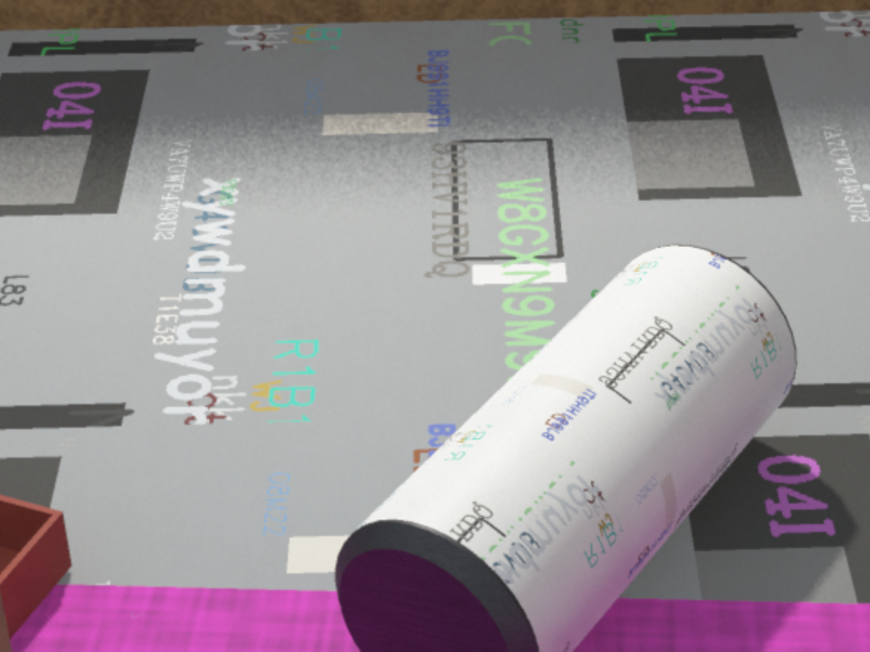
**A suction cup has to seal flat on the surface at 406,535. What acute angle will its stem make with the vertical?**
approximately 46°

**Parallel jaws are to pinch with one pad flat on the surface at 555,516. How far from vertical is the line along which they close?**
approximately 39°

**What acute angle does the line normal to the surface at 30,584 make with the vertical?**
approximately 90°

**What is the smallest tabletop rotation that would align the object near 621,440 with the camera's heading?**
approximately 35°

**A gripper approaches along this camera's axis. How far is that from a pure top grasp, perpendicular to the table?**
approximately 55°

